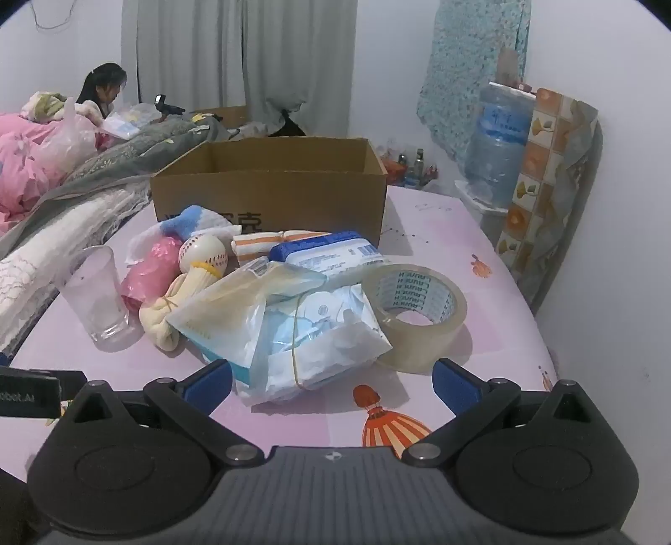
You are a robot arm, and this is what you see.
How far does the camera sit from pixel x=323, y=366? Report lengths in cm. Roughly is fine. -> 21 cm
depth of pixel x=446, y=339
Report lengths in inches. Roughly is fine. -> 10 in
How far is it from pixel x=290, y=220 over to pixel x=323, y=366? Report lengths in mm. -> 231 mm
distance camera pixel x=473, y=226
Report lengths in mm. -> 528 mm
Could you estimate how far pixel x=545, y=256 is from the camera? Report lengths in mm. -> 799 mm
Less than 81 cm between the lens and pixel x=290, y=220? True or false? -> true
